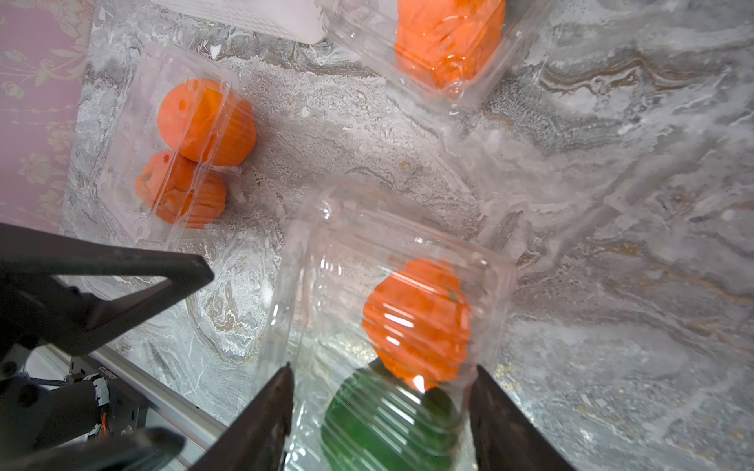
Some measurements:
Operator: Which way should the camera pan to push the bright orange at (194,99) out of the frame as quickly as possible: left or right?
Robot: right
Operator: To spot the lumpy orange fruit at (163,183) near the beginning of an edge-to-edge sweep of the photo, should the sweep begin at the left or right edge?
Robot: left
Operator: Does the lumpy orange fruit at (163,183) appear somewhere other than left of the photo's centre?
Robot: no
